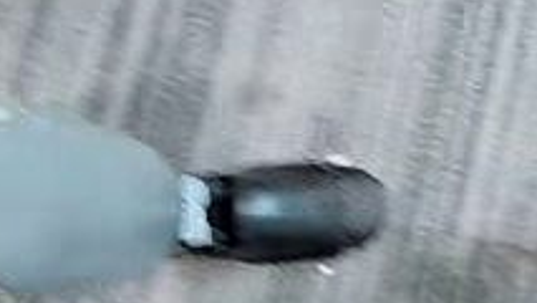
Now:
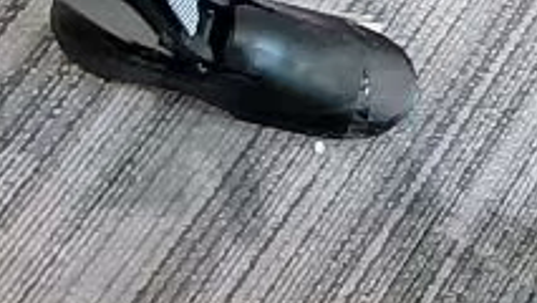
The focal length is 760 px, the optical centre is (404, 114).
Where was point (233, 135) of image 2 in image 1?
[262, 263]
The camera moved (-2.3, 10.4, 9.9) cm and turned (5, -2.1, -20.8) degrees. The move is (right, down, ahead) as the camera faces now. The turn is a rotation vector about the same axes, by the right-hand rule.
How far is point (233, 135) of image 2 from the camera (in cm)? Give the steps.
Same point in image 1: (262, 263)
Lens distortion: small
Corrected for the turn = (262, 263) rotated by (-5, 2.1, 20.8) degrees = (232, 274)
Parallax in y = 274 - 135 = 139 px
Pixels from centre = 274 - 114 = 160 px
Depth = (focal length × move down - pixels from centre × move ahead) / parallax = (760 × 10.4 - 160 × 9.9) / 139 = (7904 - 1584) / 139 = 6320 / 139 = 45.5 cm
